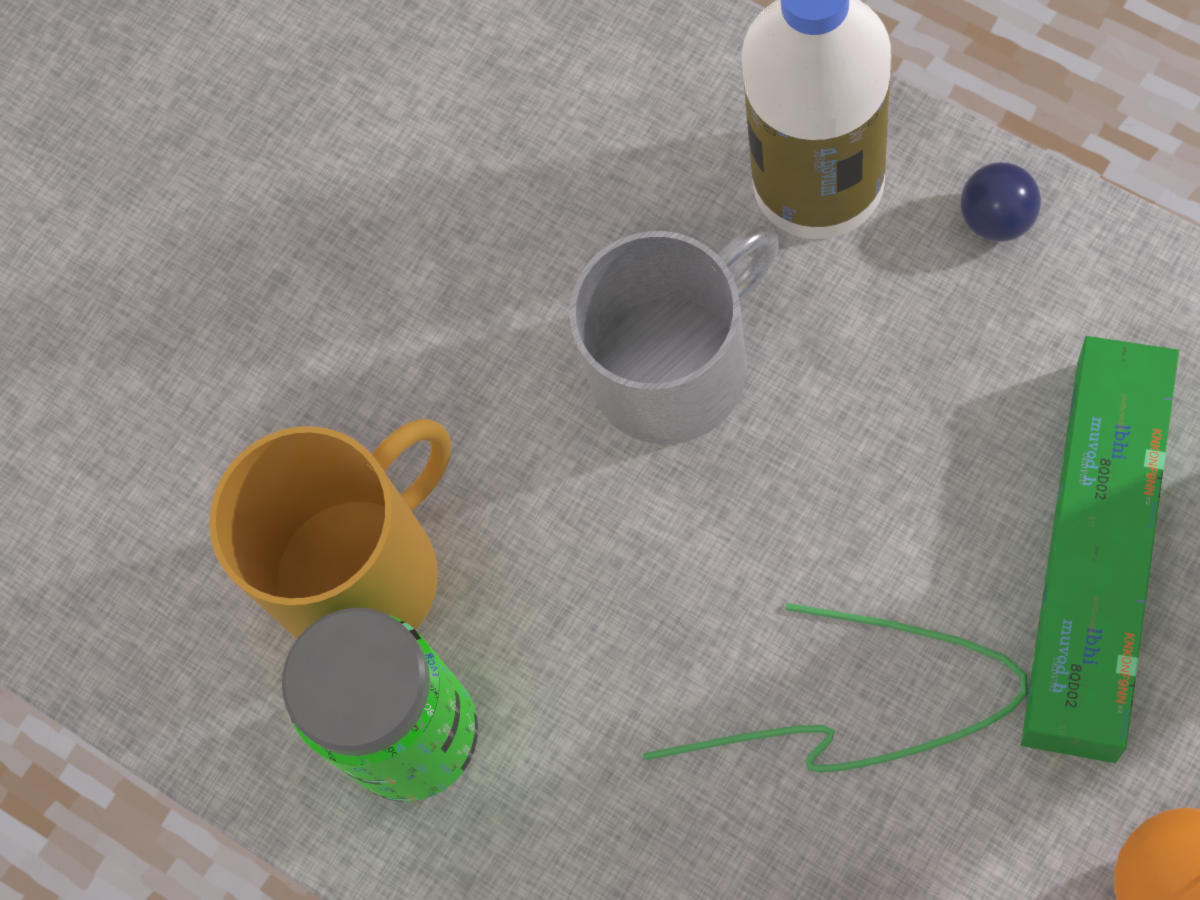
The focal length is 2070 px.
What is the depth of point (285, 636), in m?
1.029
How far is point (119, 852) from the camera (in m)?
1.850
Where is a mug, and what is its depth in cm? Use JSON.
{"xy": [328, 525], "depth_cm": 104.0}
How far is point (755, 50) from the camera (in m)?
0.942
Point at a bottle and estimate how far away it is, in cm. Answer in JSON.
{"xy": [817, 113], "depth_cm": 93.8}
